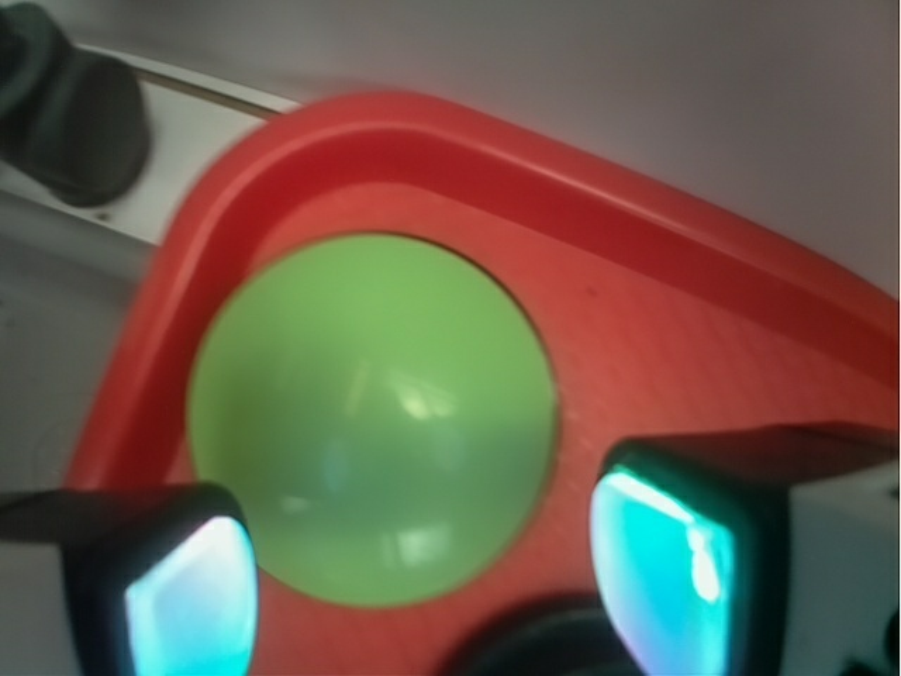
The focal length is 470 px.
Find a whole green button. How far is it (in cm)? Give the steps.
Location: (375, 416)
Endpoints: (270, 266), (483, 569)
Size in pixels = sqrt((483 - 270)^2 + (569 - 266)^2) = 370 px
True size: about 7.0 cm
Distance from the camera = focal length * true size / size in pixels = 470 * 7.0 / 370 = 8.9 cm
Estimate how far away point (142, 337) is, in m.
0.102
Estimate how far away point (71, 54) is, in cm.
9.6
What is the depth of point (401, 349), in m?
0.087
